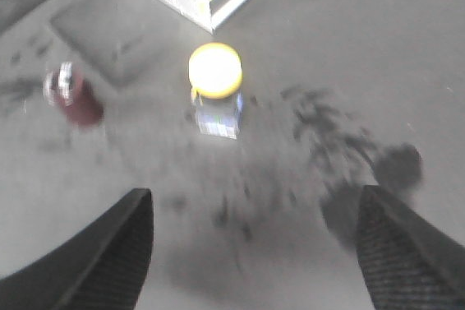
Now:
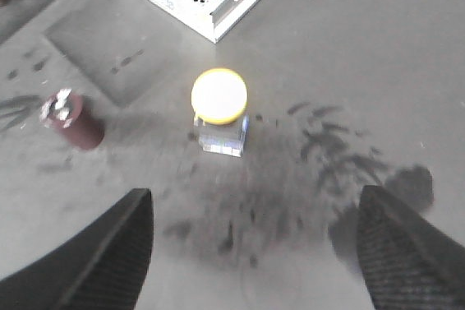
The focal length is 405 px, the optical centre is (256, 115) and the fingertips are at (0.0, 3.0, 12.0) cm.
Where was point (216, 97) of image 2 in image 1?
[212, 70]
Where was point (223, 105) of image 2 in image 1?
[218, 78]
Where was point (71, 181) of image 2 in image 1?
[70, 159]
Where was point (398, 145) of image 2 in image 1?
[387, 126]
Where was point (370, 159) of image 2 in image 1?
[360, 138]
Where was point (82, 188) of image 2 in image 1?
[81, 166]
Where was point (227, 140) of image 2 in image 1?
[221, 116]
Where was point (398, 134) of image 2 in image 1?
[387, 116]
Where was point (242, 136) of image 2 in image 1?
[237, 114]
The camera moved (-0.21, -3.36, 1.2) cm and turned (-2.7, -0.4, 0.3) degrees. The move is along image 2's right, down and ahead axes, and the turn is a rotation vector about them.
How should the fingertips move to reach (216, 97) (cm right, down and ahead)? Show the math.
In image 1: (212, 70)
Lens distortion: small
With the camera's turn undone = (212, 70) rotated by (2.7, 0.4, -0.3) degrees = (214, 51)
Disparity in y = 51 - 97 = -46 px
Pixels from centre = 51 - 115 = -64 px
Depth = (focal length * move down - pixels from centre * move ahead) / disparity = (405 * (-3.36) - (-64) * 1.2) / (-46) = (-1360.8 - (-76.8)) / (-46) = -1284 / (-46) = 27.9 cm
Right of the camera = (x - centre x) * depth / focal length = (216 - 256) * 27.9 / 405 = -2.8 cm
Down from the camera = (y - centre y) * depth / focal length = (97 - 115) * 27.9 / 405 = -1.2 cm
Offset = (right, down, depth) - fingertips = (-2.8, -1.2, 27.9) - (0.0, 3.0, 12.0) = (-2.8, -4.2, 15.9) cm
Would the fingertips close on that exact spot? no
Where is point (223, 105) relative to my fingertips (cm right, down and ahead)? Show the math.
In image 1: (218, 78)
Lens distortion: small
With the camera's turn undone = (218, 78) rotated by (2.7, 0.4, -0.3) degrees = (220, 59)
Disparity in y = 59 - 105 = -46 px
Pixels from centre = 59 - 115 = -56 px
Depth = (focal length * move down - pixels from centre * move ahead) / disparity = (405 * (-3.36) - (-56) * 1.2) / (-46) = (-1360.8 - (-67.2)) / (-46) = -1293.6 / (-46) = 28.1 cm
Right of the camera = (x - centre x) * depth / focal length = (223 - 256) * 28.1 / 405 = -2.3 cm
Down from the camera = (y - centre y) * depth / focal length = (105 - 115) * 28.1 / 405 = -0.7 cm
Offset = (right, down, depth) - fingertips = (-2.3, -0.7, 28.1) - (0.0, 3.0, 12.0) = (-2.3, -3.7, 16.1) cm
Would the fingertips close on that exact spot? no
